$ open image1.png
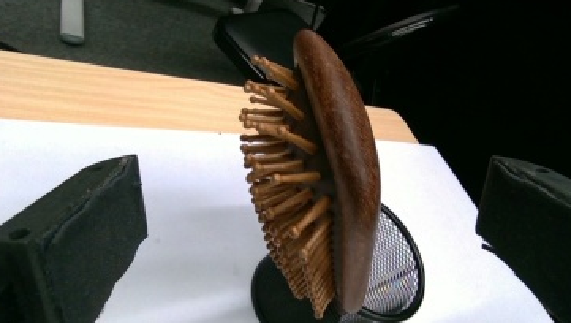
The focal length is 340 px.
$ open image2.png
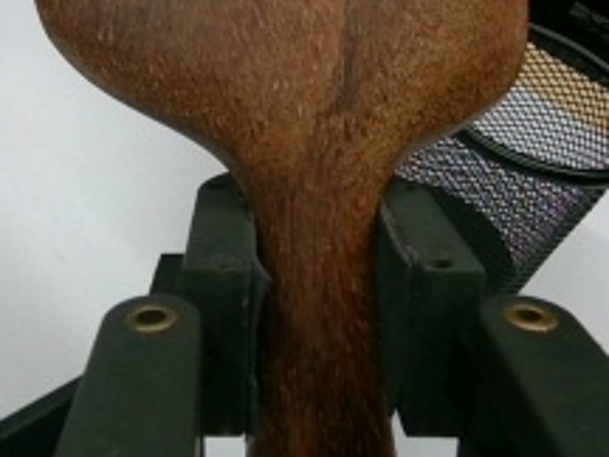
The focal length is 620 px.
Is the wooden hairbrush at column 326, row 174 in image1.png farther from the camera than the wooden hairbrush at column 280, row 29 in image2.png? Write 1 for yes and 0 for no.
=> 1
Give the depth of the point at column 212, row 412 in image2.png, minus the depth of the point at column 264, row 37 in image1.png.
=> -88 centimetres
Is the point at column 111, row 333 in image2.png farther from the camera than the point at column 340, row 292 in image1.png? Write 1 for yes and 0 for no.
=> 0
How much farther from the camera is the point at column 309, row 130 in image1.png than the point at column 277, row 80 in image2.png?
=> 3 centimetres
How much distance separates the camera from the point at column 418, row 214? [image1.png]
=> 44 centimetres
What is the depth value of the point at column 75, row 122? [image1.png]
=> 28 centimetres
